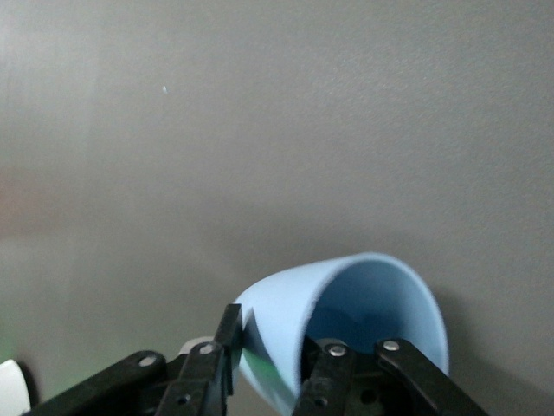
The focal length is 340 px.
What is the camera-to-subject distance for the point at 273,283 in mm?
160

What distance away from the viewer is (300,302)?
0.129 metres

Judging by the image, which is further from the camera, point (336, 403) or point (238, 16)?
point (238, 16)

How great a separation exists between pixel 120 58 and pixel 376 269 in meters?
0.352

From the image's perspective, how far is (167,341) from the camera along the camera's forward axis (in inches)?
12.36

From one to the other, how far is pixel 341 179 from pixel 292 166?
3.9 centimetres

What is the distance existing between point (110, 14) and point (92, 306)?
13.27 inches

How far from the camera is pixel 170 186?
1.019 feet

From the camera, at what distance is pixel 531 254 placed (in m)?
0.154

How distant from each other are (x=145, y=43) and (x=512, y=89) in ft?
1.054

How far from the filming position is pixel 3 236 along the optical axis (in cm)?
59.0

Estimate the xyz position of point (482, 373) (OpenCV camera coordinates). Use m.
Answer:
(0.101, 0.081, 0.165)

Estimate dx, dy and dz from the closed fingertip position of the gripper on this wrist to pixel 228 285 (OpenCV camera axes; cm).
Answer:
(-3.1, -0.3, 10.3)

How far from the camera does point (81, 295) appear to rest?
41.5 cm

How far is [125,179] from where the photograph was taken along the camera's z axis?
356mm

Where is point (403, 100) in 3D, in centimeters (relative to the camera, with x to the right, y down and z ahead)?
(7.0, -6.2, 18.8)

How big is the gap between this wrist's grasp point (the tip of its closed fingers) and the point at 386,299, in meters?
0.068

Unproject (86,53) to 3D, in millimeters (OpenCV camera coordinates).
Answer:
(-237, -194, 407)

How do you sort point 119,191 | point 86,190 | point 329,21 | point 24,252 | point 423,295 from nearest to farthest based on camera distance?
point 423,295, point 329,21, point 119,191, point 86,190, point 24,252

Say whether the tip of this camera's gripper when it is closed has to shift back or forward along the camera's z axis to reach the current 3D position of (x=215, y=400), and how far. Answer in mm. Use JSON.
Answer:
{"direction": "back", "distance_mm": 61}

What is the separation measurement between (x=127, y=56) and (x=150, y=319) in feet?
0.897

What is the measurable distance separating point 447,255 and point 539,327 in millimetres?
49

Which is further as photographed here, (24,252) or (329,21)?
(24,252)

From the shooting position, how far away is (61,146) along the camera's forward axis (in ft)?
1.473

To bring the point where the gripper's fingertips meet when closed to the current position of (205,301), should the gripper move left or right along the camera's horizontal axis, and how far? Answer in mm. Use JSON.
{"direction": "left", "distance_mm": 52}

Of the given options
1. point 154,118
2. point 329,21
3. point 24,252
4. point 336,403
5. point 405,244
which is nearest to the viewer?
point 336,403
